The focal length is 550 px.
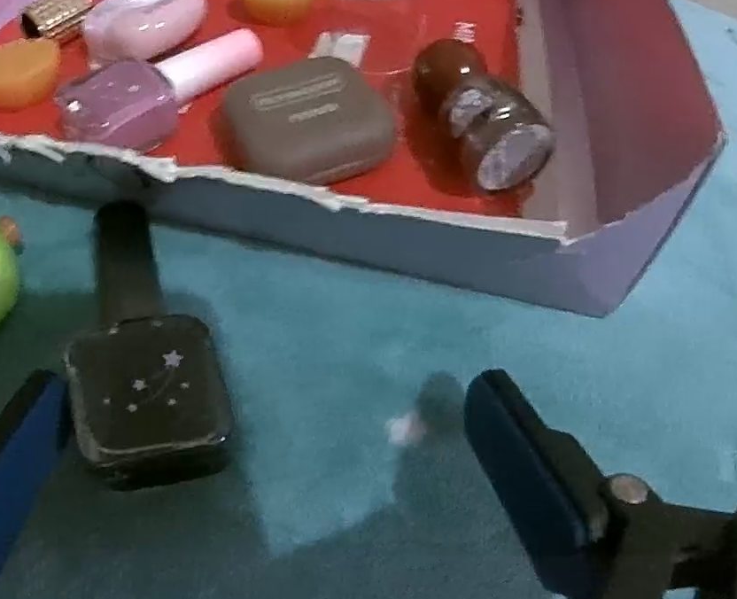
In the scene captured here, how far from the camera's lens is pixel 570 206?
0.17 m

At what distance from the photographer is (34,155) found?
0.12 m

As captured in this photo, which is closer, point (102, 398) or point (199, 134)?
point (102, 398)

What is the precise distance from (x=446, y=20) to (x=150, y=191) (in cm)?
15.8

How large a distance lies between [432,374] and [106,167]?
9.6 cm

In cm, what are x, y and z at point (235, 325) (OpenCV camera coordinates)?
(-3.4, 0.7, 13.8)

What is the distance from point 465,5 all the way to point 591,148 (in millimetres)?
98

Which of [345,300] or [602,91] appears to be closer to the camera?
[345,300]

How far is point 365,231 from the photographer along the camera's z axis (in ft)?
0.41

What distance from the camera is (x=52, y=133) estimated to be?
167 mm

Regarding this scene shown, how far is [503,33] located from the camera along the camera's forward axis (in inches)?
8.34

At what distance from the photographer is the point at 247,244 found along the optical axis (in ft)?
0.49

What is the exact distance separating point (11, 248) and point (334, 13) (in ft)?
0.56

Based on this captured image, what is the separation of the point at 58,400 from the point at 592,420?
0.412 feet

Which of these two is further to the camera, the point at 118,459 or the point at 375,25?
the point at 375,25

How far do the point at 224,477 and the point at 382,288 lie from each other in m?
0.06

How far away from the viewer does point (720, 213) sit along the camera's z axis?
17.1cm

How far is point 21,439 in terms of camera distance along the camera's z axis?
0.261 ft

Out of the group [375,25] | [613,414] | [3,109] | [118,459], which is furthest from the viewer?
[375,25]

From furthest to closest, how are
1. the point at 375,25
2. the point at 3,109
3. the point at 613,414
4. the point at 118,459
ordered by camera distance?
the point at 375,25 > the point at 3,109 > the point at 613,414 > the point at 118,459

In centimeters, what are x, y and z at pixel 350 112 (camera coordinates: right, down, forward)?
(-0.4, -5.5, 15.3)

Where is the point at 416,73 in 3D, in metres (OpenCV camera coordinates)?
(0.018, -0.075, 0.173)

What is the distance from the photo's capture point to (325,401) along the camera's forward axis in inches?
5.08
